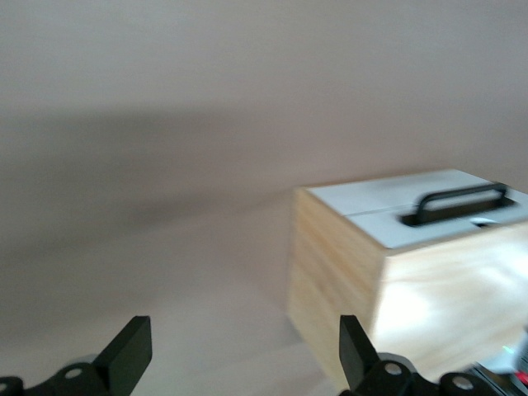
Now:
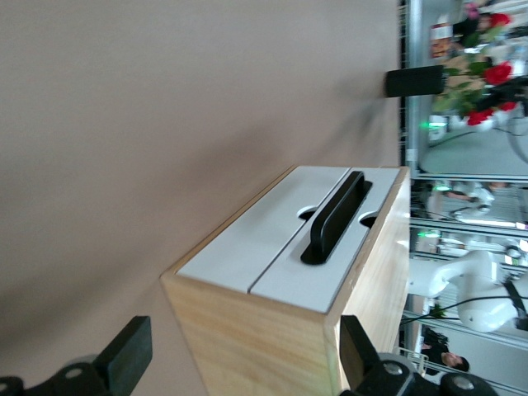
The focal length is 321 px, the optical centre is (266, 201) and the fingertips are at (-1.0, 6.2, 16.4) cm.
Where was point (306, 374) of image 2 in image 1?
[355, 293]
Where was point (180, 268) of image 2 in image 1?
[310, 187]
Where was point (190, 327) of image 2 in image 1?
[296, 232]
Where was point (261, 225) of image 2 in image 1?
[385, 190]
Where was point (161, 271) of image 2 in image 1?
[295, 184]
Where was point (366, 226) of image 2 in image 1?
[476, 226]
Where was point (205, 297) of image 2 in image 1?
[317, 210]
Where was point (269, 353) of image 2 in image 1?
[338, 268]
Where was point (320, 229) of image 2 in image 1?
[425, 202]
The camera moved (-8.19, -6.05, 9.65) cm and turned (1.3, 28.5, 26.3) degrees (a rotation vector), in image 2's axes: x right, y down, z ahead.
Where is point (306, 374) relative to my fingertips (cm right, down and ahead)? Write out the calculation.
Same point in image 1: (355, 293)
Lens distortion: small
Corrected for the turn = (355, 293) rotated by (-1.3, -28.5, -26.3) degrees = (230, 285)
Disparity in y = 285 - 374 = -89 px
Pixels from centre = 285 - 201 = 84 px
Depth = (focal length * move down - pixels from centre * move ahead) / disparity = (321 * (-6.05) - 84 * 9.65) / (-89) = (-1942.05 - 810.6) / (-89) = -2752.65 / (-89) = 30.9 cm
Right of the camera ~ 3.9 cm
Down from the camera ~ 16.8 cm
Offset = (right, down, depth) - fingertips = (3.9, 16.8, 30.9) - (-1.0, 6.2, 16.4) = (4.9, 10.6, 14.5) cm
Would closing now pinch that exact spot? no
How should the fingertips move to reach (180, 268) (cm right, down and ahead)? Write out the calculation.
Same point in image 1: (310, 187)
Lens distortion: small
Corrected for the turn = (310, 187) rotated by (-1.3, -28.5, -26.3) degrees = (141, 213)
Disparity in y = 213 - 268 = -55 px
Pixels from centre = 213 - 201 = 12 px
Depth = (focal length * move down - pixels from centre * move ahead) / disparity = (321 * (-6.05) - 12 * 9.65) / (-55) = (-1942.05 - 115.8) / (-55) = -2057.85 / (-55) = 37.4 cm
Right of the camera = (x - centre x) * depth / focal length = (180 - 266) * 37.4 / 321 = -10.0 cm
Down from the camera = (y - centre y) * depth / focal length = (268 - 201) * 37.4 / 321 = 7.8 cm
Offset = (right, down, depth) - fingertips = (-10.0, 7.8, 37.4) - (-1.0, 6.2, 16.4) = (-9.0, 1.6, 21.0) cm
Would closing now pinch that exact spot? no
